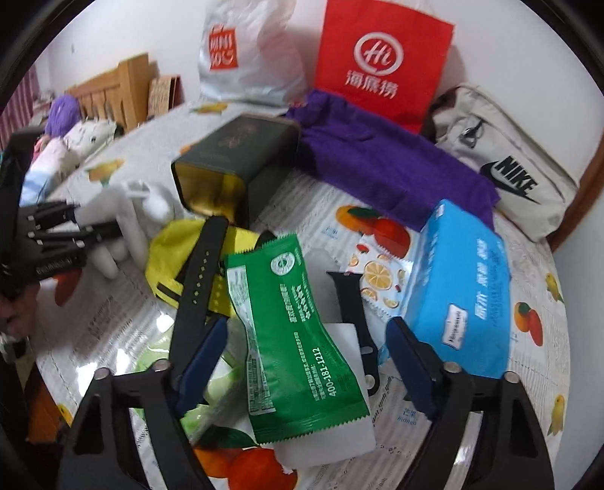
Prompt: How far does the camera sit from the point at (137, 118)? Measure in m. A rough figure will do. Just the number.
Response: 0.61

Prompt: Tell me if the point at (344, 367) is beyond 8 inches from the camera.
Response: no

